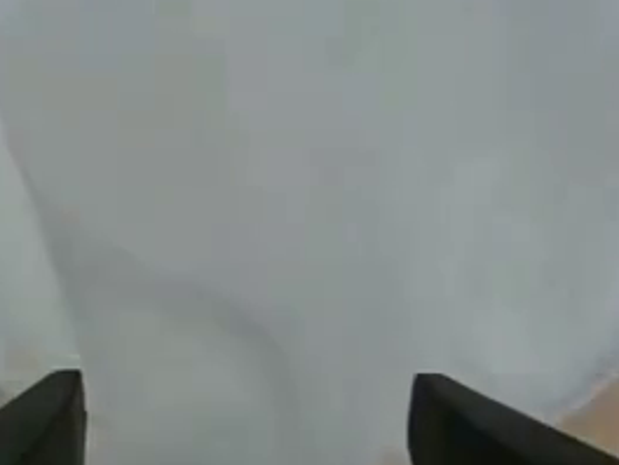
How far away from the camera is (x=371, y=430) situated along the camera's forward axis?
235 mm

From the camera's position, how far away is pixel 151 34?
9.42 inches

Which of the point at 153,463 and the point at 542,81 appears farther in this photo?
the point at 542,81

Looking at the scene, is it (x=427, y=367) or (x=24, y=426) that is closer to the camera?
(x=24, y=426)

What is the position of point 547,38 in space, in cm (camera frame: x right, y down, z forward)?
(8.8, -7.3, 30.7)

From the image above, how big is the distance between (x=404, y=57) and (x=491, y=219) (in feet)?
0.210

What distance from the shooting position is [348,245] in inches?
9.79

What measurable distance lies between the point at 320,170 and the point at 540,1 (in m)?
0.123

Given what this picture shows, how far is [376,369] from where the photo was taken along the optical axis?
0.793 ft

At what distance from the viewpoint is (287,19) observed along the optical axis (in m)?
0.262

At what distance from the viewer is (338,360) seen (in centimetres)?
23.7

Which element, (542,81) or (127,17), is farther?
(542,81)

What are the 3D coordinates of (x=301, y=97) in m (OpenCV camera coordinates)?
(-0.004, -0.044, 0.256)

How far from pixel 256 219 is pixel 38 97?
0.075m

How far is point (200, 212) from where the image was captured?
230 millimetres

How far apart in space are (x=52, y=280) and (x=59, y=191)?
2.7cm

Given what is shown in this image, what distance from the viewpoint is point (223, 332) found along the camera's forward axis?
0.734ft
